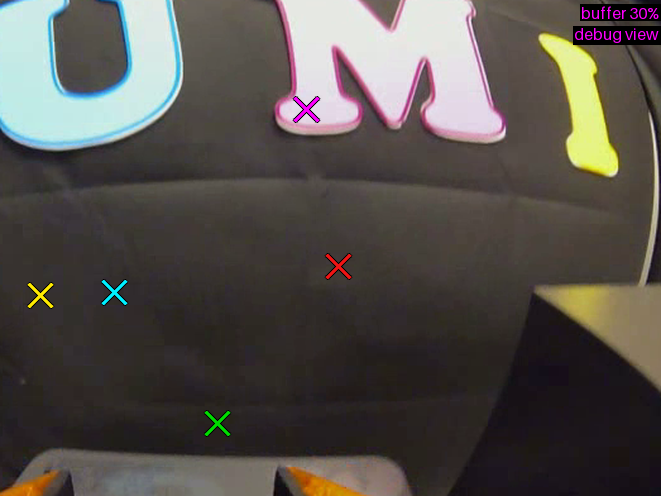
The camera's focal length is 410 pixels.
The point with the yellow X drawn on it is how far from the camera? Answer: Around 46.5 centimeters.
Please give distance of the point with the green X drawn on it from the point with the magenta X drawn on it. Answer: Around 53.0 centimeters.
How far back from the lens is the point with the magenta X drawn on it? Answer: Around 50.7 centimeters.
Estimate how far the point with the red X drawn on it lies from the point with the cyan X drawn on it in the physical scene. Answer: Around 30.4 centimeters.
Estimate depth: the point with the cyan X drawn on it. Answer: Around 48.9 centimeters.
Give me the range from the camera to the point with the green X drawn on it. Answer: Around 56.3 centimeters.
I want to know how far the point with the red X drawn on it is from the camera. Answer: Around 55.1 centimeters.
